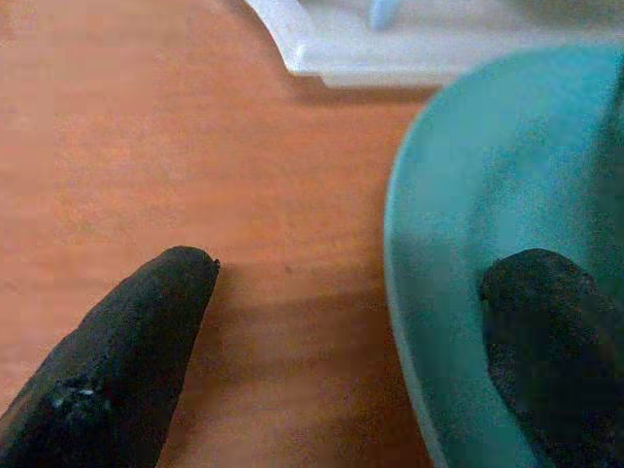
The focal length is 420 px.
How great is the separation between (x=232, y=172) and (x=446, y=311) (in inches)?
3.16

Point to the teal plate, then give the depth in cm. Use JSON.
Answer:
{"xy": [473, 291], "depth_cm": 9.7}

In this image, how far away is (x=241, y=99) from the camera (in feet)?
0.533

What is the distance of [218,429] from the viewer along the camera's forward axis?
9.1cm

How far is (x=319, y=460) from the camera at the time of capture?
90 mm

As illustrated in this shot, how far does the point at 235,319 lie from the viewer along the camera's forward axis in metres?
0.105

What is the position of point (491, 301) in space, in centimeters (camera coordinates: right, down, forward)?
(3.9, 1.5, 9.0)

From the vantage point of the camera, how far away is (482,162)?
4.76 inches

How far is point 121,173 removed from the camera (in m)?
0.133

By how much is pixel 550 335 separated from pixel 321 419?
0.051 m

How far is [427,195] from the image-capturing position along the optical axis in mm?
108

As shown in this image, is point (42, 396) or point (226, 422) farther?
point (226, 422)

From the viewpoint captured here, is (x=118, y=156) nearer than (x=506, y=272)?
No

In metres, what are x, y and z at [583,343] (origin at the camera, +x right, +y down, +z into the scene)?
(0.043, 0.017, 0.065)

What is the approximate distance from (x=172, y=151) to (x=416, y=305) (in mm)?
97

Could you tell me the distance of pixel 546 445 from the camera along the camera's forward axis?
7.0 centimetres

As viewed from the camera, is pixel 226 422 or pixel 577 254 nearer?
pixel 226 422

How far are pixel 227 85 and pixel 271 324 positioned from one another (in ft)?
0.355
